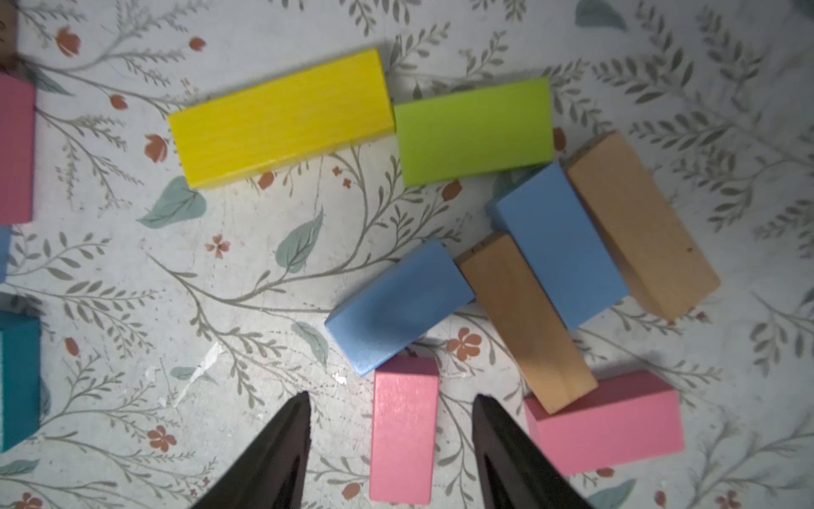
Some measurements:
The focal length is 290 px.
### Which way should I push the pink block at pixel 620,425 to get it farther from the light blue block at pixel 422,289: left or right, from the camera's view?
Right

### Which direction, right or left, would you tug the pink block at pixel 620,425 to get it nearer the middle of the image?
Left

